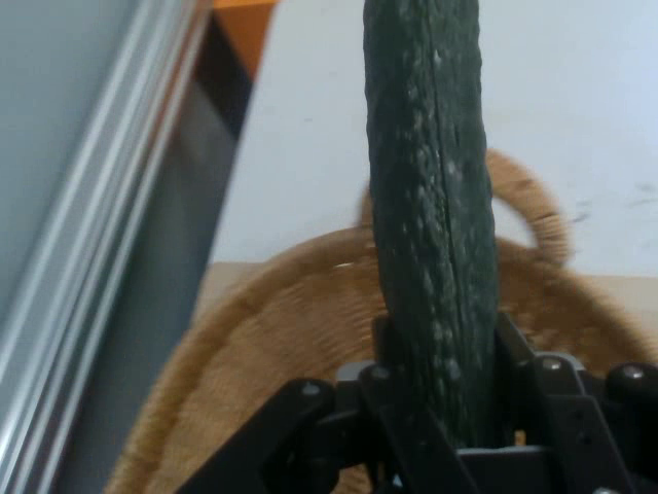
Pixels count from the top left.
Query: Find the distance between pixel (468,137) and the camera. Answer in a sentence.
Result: The estimated depth of pixel (468,137) from the camera is 15.1cm.
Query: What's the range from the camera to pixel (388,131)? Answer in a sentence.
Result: The distance between the lens and pixel (388,131) is 15.1cm.
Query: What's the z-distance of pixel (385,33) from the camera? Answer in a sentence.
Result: Along the camera's viewing axis, pixel (385,33) is 15.1cm out.
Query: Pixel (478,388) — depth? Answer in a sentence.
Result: From where the picture was taken, pixel (478,388) is about 14.8cm away.
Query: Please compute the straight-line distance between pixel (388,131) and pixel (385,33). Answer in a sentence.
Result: Taking depth into account, pixel (388,131) and pixel (385,33) are 2.4cm apart.
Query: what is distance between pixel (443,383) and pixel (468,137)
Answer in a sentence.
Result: The real-world distance between pixel (443,383) and pixel (468,137) is approximately 5.9cm.
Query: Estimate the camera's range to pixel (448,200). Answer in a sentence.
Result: The distance between the lens and pixel (448,200) is 14.7cm.
